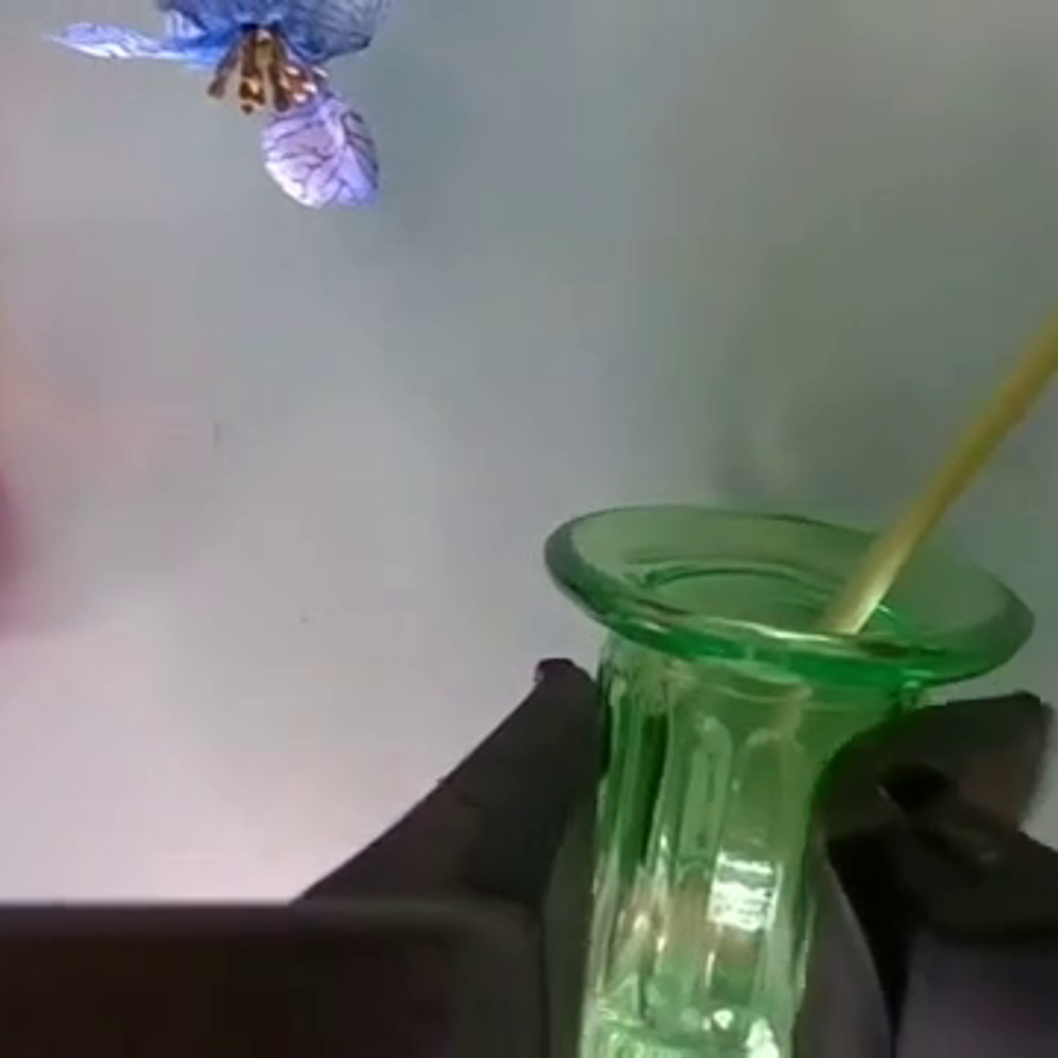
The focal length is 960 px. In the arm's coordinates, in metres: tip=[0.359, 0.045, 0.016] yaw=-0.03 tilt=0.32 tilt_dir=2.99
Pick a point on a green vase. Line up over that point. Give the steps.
Green vase: pixel (742, 692)
Going straight down, the gripper lands at: (666, 703)
Gap right in the picture ≈ 0.012 m
Gap up in the picture ≈ 0.012 m
Picture right, in the arm's axes = (cos(yaw), sin(yaw)) = (cos(-0.03), sin(-0.03)) = (1.000, -0.030)
Picture up, in the arm's axes = (-sin(yaw), cos(yaw)) = (0.030, 1.000)
Move = gap right · picture right + gap up · picture up = 0.012 · (1.000, -0.030) + 0.012 · (0.030, 1.000) = (0.012, 0.012) m
Target = tip + move = (0.359, 0.045) + (0.012, 0.012) = (0.371, 0.057) m
Distance to move = √(0.012² + 0.012²) = 0.017 m
Already lined up (within 0.02 m)? 0.017 < 0.02, so yes
